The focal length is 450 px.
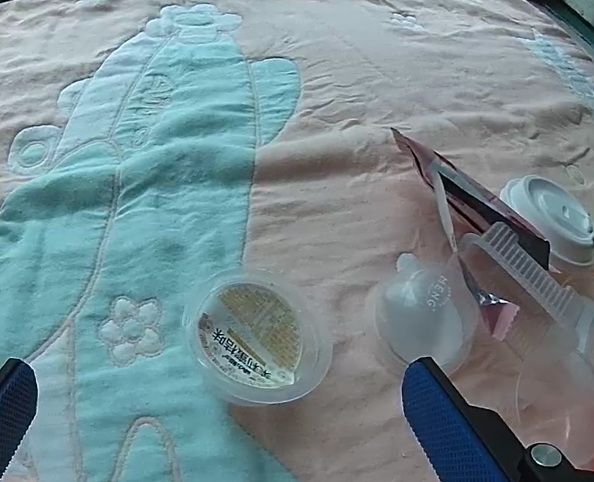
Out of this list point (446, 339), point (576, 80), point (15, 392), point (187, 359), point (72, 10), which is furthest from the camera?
point (576, 80)

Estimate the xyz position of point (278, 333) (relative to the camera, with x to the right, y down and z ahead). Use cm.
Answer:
(-0.8, 4.5, 21.7)

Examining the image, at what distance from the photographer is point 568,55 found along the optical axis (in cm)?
55.4

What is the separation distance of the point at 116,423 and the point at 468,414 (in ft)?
0.560

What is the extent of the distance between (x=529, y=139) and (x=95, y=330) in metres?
0.399

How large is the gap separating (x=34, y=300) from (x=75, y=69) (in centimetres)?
23.7

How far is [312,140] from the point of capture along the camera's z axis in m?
0.327

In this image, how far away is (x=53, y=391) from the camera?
0.644ft

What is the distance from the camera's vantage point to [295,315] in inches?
8.68

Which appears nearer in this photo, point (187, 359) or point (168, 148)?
point (187, 359)

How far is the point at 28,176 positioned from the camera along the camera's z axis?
0.898ft

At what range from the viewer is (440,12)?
1.759ft

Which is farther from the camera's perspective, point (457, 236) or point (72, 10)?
point (72, 10)

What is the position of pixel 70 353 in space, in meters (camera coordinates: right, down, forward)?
(-0.117, 0.060, 0.211)

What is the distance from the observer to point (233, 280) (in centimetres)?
21.2

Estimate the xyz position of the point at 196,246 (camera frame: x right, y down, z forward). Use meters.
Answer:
(-0.059, 0.003, 0.261)

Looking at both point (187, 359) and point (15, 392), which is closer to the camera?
point (15, 392)

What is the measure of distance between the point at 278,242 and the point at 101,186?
0.397 ft

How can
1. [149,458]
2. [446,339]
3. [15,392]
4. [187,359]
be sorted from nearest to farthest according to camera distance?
1. [15,392]
2. [149,458]
3. [187,359]
4. [446,339]

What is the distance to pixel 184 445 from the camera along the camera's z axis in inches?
7.65

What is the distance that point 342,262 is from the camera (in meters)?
0.272

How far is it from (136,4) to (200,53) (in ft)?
0.456
